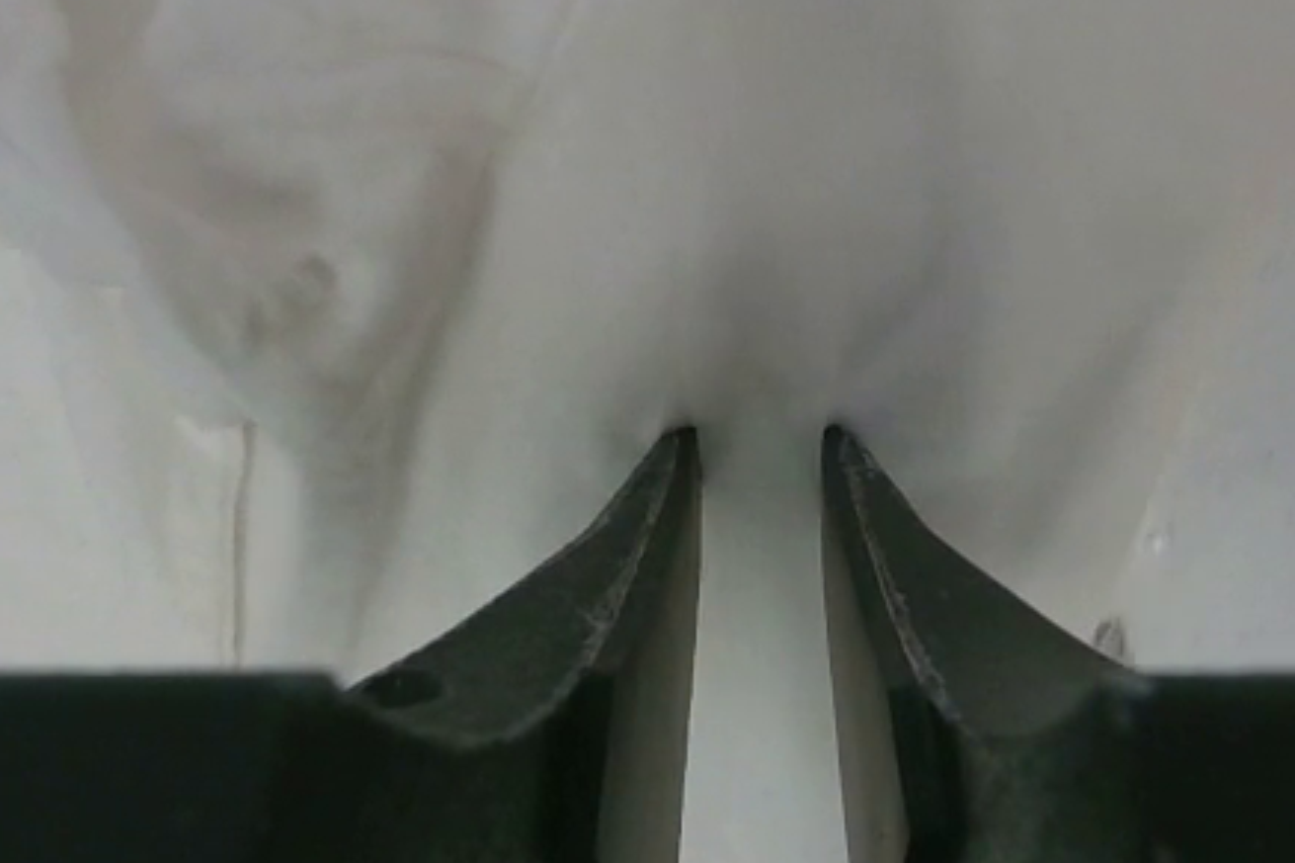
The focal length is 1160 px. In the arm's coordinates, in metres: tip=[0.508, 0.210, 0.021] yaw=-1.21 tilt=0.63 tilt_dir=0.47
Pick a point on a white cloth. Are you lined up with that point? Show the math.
White cloth: pixel (445, 43)
Spot straight below the gripper: (760, 453)
Error right in the picture ≈ -0.037 m
Error up in the picture ≈ 0.052 m
Picture right, in the arm's axes = (cos(yaw), sin(yaw)) = (cos(-1.21), sin(-1.21)) = (0.353, -0.936)
Picture up, in the arm's axes = (-sin(yaw), cos(yaw)) = (0.936, 0.353)
Move = error right × picture right + error up × picture up = -0.037 × (0.353, -0.936) + 0.052 × (0.936, 0.353) = (0.036, 0.053) m
New position = tip + move = (0.508, 0.210) + (0.036, 0.053) = (0.544, 0.263) m
Length of the move = √(0.036² + 0.053²) = 0.064 m
Lined up (within 0.02 m)? 0.064 ≥ 0.02, so no
